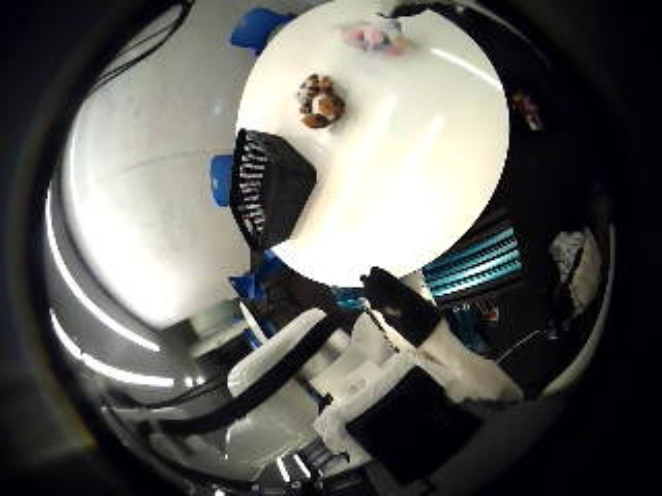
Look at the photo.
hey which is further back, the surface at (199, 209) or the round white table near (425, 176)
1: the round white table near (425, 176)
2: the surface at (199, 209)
2
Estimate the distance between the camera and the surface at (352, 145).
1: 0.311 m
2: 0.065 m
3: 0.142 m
1
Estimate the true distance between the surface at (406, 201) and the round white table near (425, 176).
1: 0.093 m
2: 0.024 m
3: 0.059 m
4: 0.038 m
3
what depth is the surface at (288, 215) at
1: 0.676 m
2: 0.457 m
2
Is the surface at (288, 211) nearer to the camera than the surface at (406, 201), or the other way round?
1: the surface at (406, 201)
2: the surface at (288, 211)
1
